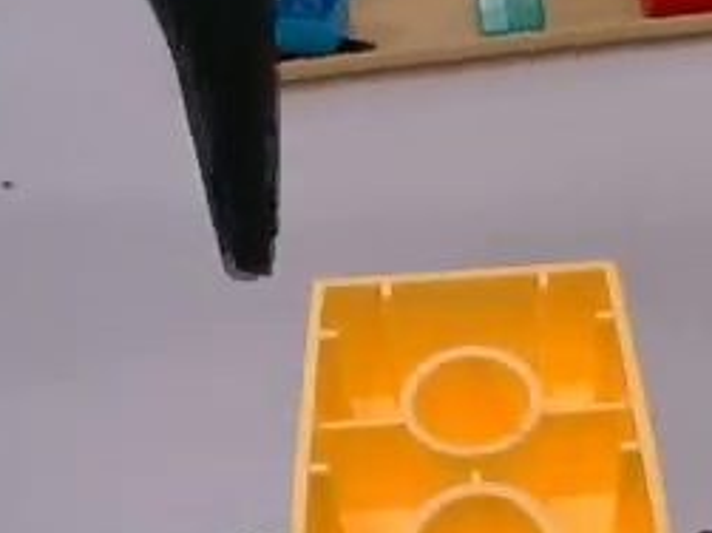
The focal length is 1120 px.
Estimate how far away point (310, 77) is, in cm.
53.7
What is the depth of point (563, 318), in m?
0.114
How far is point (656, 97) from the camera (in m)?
0.522
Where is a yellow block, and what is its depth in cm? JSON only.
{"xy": [475, 514], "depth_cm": 9.5}
